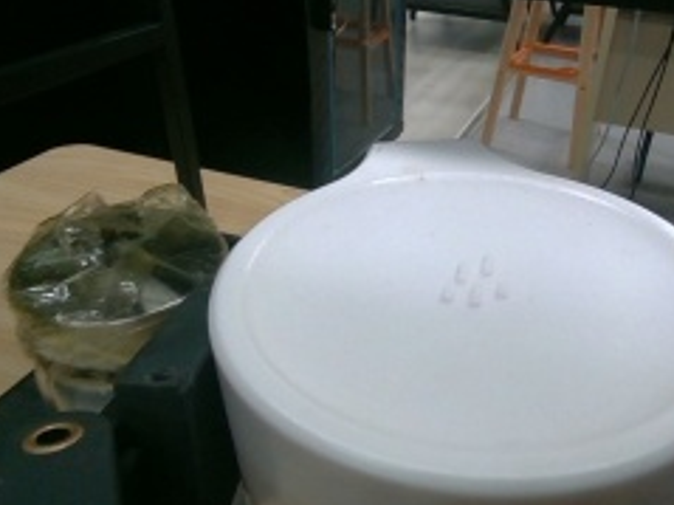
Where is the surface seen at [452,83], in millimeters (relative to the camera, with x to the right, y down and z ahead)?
(512, -740, 2667)

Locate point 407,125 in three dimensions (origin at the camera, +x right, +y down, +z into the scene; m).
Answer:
(0.266, -0.468, 2.265)

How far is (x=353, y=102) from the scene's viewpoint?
6.301 feet

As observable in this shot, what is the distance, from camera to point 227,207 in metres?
0.43

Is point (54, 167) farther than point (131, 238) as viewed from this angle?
Yes

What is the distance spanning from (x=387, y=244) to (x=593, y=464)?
30 millimetres

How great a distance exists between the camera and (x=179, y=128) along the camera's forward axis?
33.4 cm

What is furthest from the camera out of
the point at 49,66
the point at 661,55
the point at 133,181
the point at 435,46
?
the point at 435,46

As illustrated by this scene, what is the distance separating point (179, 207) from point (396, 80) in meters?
1.91

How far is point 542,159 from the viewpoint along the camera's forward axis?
6.573 feet

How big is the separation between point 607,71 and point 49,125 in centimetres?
115.2

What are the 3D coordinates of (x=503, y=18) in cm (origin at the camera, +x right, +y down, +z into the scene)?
(79.2, -110.9, 286.3)

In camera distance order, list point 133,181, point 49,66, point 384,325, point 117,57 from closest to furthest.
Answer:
point 384,325 < point 49,66 < point 117,57 < point 133,181

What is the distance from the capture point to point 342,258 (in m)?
0.06

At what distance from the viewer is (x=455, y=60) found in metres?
2.92

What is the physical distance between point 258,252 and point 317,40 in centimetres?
135.1

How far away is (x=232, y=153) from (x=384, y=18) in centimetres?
79.7

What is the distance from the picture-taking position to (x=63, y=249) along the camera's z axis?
163mm

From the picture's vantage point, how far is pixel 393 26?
1950 mm

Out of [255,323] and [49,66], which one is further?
[49,66]

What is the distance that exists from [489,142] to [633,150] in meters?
0.51

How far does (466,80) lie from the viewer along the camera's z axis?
2687 mm

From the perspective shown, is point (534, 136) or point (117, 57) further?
point (534, 136)
